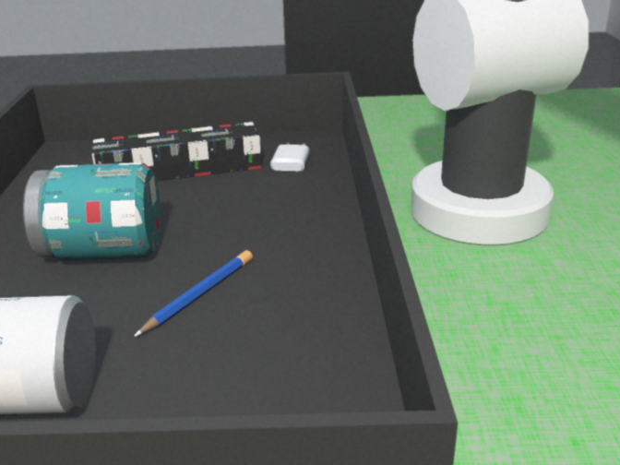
Question: For this image, determine the depth of the plug at pixel (290, 158). Use cm.
Answer: 76.4 centimeters.

Question: What is the true 3D distance from the plug at pixel (290, 158) to the spot at (170, 450)? Use cm.
Answer: 47.2 centimeters.

Question: The box at pixel (185, 150): less than 45 centimeters from camera? True or false?
Answer: False.

Question: The pencil at pixel (196, 292) and the spot at (320, 154): which of them is farther from the lens?
Answer: The spot at (320, 154).

Question: What's the additional depth of the spot at (576, 59) compared with the spot at (170, 450)? Use cm.
Answer: 24.7 centimeters.

Question: Which lies at a shorter distance from the camera: the spot at (114, 146) or the spot at (576, 464)?
Answer: The spot at (576, 464).

Question: Please tell me whether the spot at (488, 387) or the spot at (619, 297) is farther from the camera.
Answer: The spot at (619, 297).

Question: Work out how far the spot at (619, 297) is from the box at pixel (185, 150). Use cm.
Answer: 44.6 centimeters.

